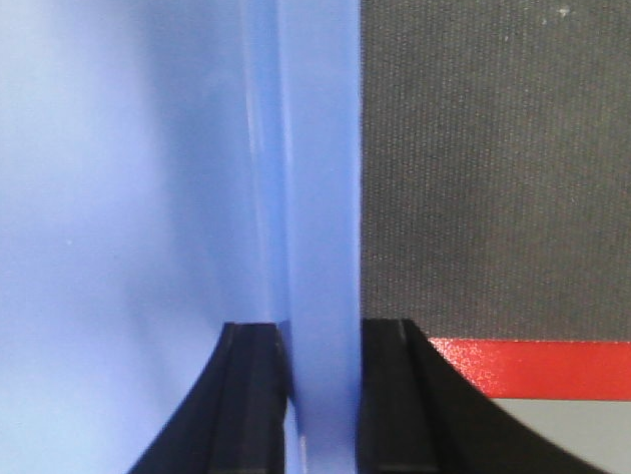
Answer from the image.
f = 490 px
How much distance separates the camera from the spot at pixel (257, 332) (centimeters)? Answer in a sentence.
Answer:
The spot at pixel (257, 332) has a depth from the camera of 10.2 cm.
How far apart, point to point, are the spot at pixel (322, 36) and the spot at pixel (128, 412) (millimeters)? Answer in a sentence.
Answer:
The Euclidean distance from the spot at pixel (322, 36) to the spot at pixel (128, 412) measures 130 mm.
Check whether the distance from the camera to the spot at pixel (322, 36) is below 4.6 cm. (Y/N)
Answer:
N
